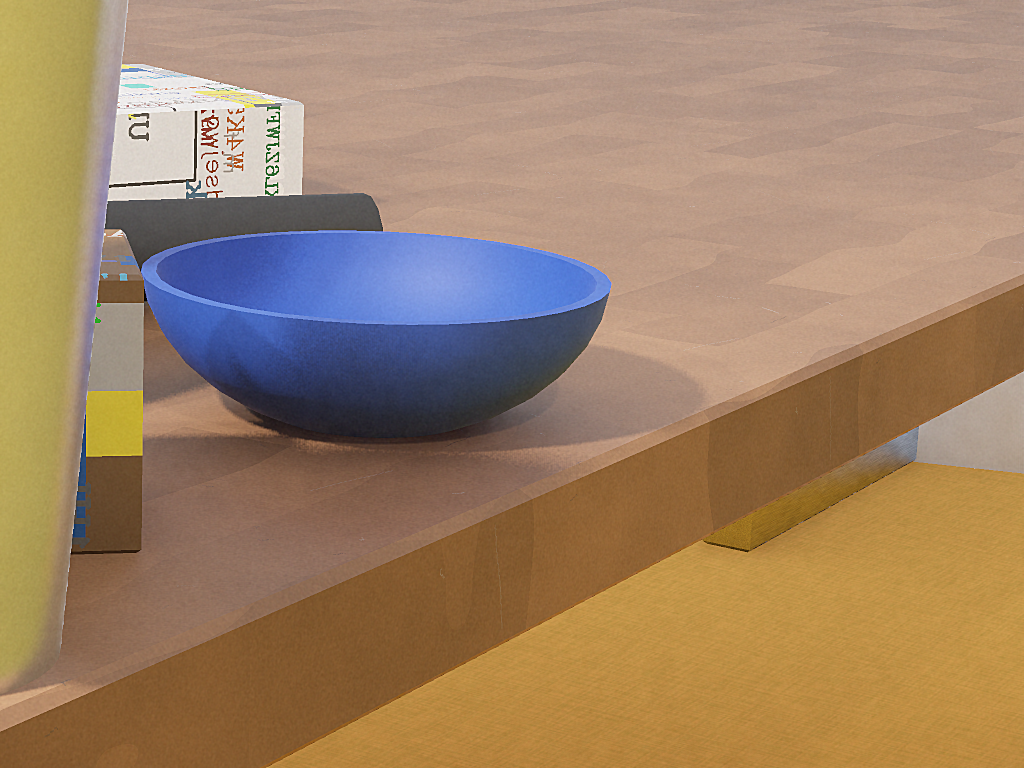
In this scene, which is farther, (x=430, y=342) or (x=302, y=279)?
(x=302, y=279)

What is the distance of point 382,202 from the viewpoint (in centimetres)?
77.7

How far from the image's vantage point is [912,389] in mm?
641

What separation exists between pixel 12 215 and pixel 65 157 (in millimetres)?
11

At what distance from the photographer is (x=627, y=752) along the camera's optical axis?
209.2 centimetres

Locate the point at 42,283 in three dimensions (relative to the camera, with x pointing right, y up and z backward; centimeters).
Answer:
(-6.4, 1.4, -34.3)

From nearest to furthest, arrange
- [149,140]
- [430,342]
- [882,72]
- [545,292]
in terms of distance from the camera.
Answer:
[430,342]
[545,292]
[149,140]
[882,72]

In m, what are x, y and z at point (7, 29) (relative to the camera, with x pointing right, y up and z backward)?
(-0.066, 0.046, -0.326)

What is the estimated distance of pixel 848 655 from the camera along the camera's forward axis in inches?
92.51

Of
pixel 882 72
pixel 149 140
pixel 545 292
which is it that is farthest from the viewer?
pixel 882 72

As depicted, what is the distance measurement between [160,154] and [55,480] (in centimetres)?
34.7

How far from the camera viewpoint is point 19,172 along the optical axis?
334mm

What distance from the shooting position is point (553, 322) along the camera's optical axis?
488 mm

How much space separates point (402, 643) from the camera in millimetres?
441

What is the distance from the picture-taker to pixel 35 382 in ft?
1.138

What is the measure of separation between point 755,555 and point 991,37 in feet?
4.278

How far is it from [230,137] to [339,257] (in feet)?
0.515

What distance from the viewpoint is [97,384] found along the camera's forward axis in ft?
1.363

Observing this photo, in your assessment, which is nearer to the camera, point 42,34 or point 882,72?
point 42,34

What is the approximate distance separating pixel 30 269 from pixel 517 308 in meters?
0.219

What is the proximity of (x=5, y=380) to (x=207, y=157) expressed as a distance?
14.43 inches

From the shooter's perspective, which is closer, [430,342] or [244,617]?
[244,617]

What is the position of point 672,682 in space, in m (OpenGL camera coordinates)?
(0.145, -0.270, -2.259)
